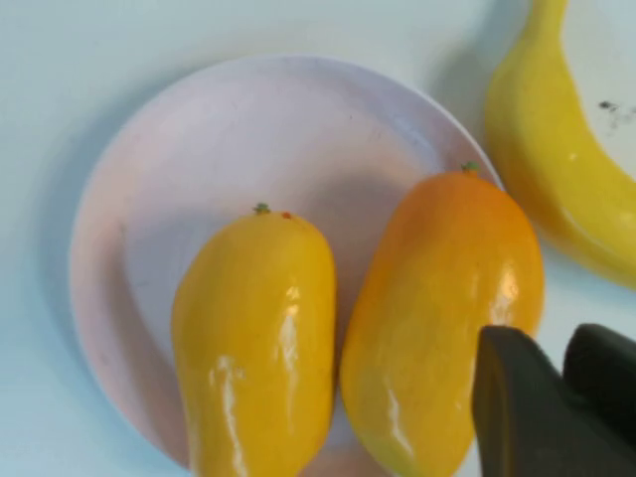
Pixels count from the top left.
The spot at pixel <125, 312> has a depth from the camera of 27.3 cm.
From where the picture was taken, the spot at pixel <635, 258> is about 21.9 cm away.
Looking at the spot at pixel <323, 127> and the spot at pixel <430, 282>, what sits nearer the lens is the spot at pixel <430, 282>.
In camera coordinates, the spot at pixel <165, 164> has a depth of 26.2 cm.
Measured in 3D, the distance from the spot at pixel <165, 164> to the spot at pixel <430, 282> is 12.9 cm.
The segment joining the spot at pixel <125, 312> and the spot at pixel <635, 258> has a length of 21.0 cm.
